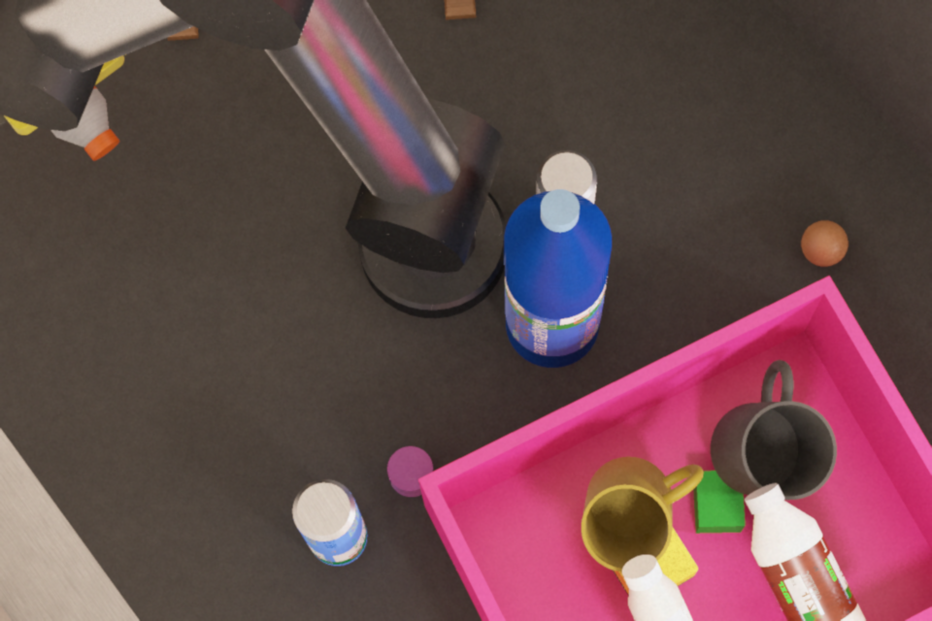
Find the distance between the bottle at [652, 592] and the camera. Report lengths in meters. 1.50 m
Based on this photo, what's the distance between the spot at pixel [563, 572] and the bottle at [652, 592], in meters? 0.16 m
Give the depth of the spot at pixel [256, 106] relative to the camera. Report lengths in meters. 1.79 m
How far is it from the cylinder at [409, 470] over to the spot at pixel [735, 122], in meters? 0.47 m
What distance separates the cylinder at [409, 470] from the camera, in meters? 1.65 m
How much distance separates the camera from the mug at [774, 442], in meters? 1.64 m
In this picture, how far from the camera is the spot at pixel [483, 516], in meters? 1.66 m
